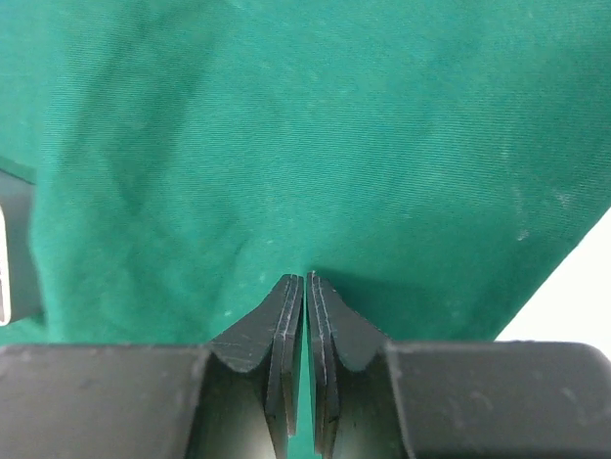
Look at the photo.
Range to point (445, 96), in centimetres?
12cm
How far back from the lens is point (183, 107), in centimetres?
16cm
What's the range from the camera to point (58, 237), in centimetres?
16cm
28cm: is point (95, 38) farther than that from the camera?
No
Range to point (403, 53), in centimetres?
12cm
